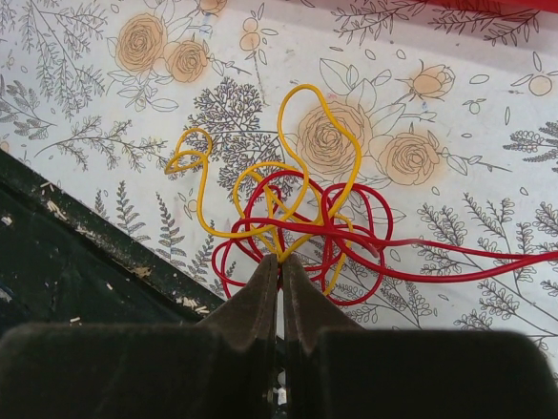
The range offset of the spot at pixel (65, 270) beyond the spot at pixel (517, 188) is 9 centimeters.
The range offset of the spot at pixel (285, 32) beyond the spot at pixel (474, 107) is 4 centimeters.
The camera is separated from the spot at pixel (181, 71) by 23 centimeters.
The spot at pixel (72, 114) lies at roughly 26 centimeters from the camera.
Relative to the camera, the spot at pixel (196, 94) sits at a depth of 23 centimeters.
The real-world distance between the spot at pixel (517, 188) and the spot at pixel (72, 114) is approximately 28 centimeters.
